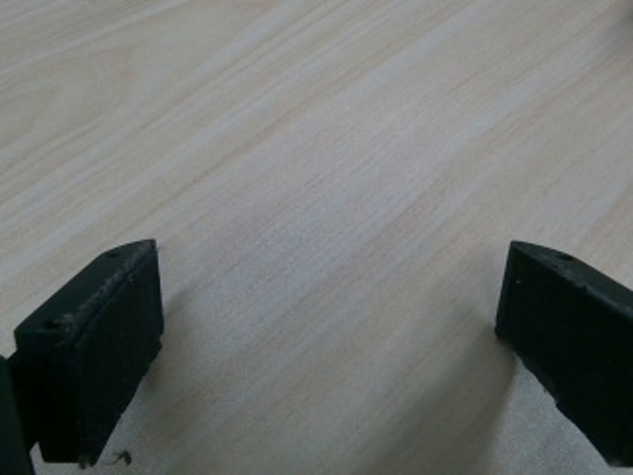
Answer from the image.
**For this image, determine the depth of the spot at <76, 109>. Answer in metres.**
I'd estimate 0.135 m.

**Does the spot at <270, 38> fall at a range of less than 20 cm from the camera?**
yes

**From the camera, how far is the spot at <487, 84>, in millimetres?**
Its depth is about 147 mm.

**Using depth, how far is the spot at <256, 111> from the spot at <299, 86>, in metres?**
They're about 0.018 m apart.

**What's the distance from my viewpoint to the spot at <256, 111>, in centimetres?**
Its depth is about 13.7 cm.

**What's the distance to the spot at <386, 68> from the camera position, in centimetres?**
It's roughly 14.9 cm from the lens.

